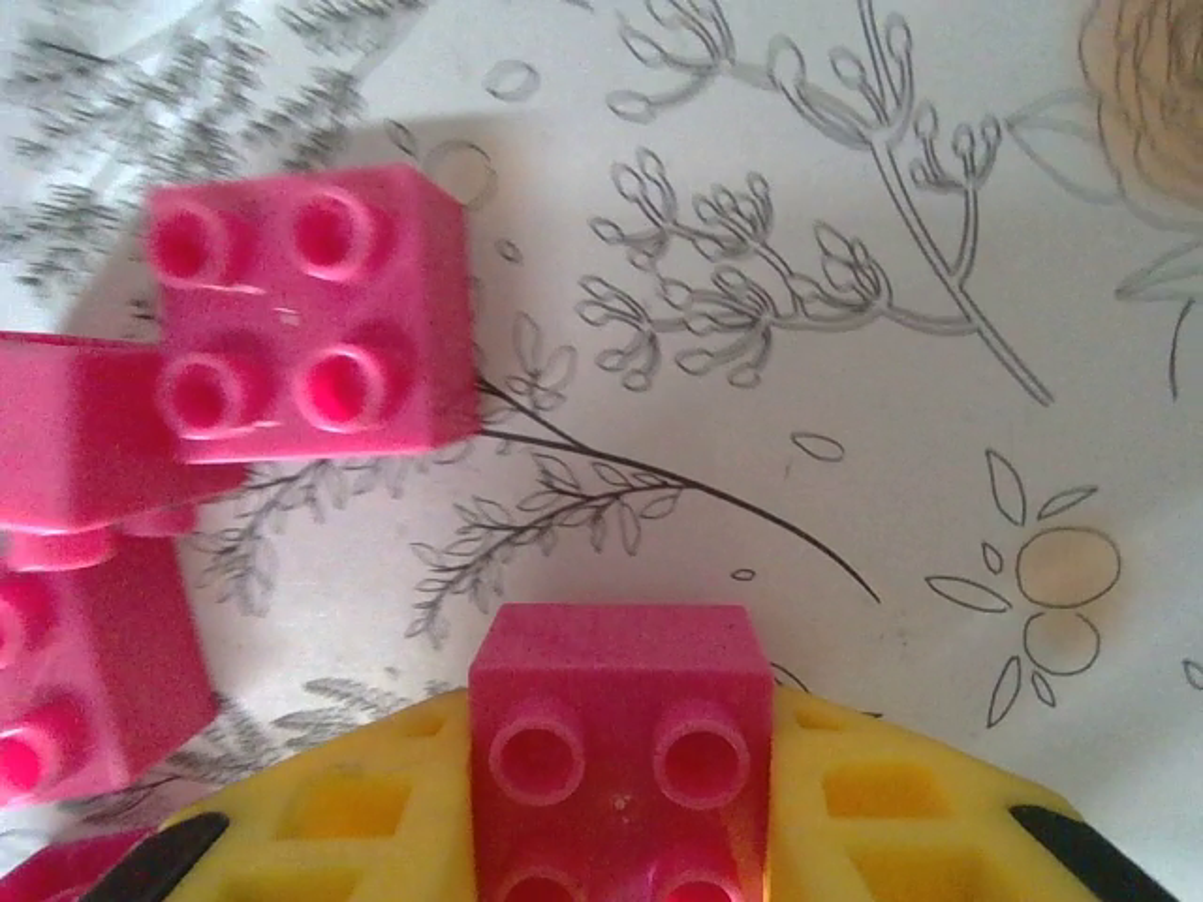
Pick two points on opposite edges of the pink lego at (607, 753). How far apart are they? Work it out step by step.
Real size ≈ 3.1 cm
Edge pixels: (472, 753), (769, 753)
Apparent size = 769 - 472 = 297 px
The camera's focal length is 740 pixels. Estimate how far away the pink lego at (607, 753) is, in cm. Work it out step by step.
Depth = focal length * real size / apparent size = 740 * 3.1 / 297 = 7.7 cm
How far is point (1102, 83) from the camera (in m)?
0.087
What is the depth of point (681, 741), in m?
0.075
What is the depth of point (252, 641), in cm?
10.7
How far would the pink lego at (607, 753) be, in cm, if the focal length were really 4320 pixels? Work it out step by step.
Depth = focal length * real size / apparent size = 4320 * 3.1 / 297 = 45.1 cm
